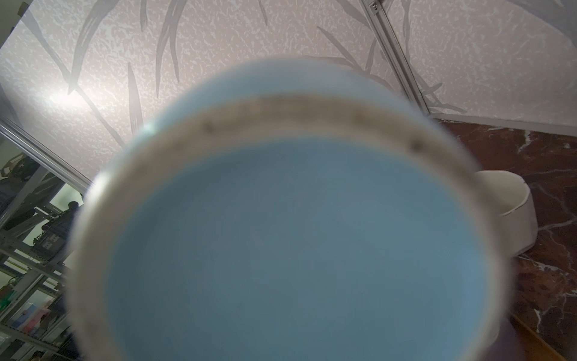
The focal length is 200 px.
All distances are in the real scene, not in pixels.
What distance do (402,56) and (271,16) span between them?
417 mm

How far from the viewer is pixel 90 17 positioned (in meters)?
0.539

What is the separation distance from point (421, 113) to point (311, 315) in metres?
0.828

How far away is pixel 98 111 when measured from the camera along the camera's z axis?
0.619 metres

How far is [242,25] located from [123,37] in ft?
1.080

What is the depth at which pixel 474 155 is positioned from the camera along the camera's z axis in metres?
0.469

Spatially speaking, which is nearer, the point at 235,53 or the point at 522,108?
the point at 522,108

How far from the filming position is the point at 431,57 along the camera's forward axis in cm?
56.1

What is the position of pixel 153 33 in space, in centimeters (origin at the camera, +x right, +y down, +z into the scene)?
(-35.6, -38.9, 56.8)

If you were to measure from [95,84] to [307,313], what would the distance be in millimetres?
820

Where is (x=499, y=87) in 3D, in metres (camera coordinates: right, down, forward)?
(0.499, -0.201, 0.464)

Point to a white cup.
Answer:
(506, 212)

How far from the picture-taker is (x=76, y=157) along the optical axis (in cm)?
65.8

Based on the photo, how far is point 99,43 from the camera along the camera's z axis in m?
0.560

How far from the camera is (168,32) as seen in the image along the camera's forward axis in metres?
0.571

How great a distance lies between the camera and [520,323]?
0.258 m

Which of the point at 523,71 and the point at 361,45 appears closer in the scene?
the point at 523,71

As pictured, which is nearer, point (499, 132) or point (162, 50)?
point (499, 132)
